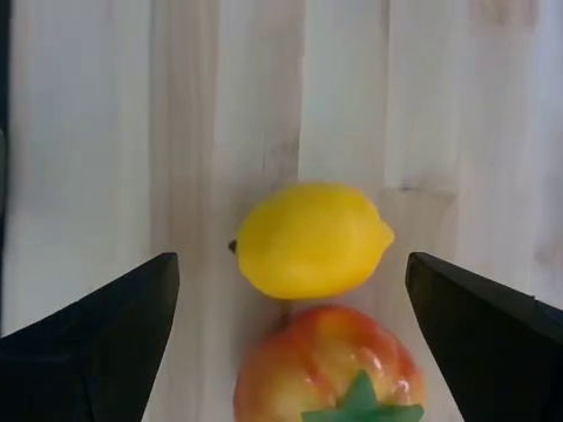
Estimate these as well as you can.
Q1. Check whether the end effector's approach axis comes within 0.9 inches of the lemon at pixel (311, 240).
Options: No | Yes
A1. Yes

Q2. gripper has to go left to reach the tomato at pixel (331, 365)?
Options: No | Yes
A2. No

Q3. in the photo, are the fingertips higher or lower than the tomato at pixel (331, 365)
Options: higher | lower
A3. higher

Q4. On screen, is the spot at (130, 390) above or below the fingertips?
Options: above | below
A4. below

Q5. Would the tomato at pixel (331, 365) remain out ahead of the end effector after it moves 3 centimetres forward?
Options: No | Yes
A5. No

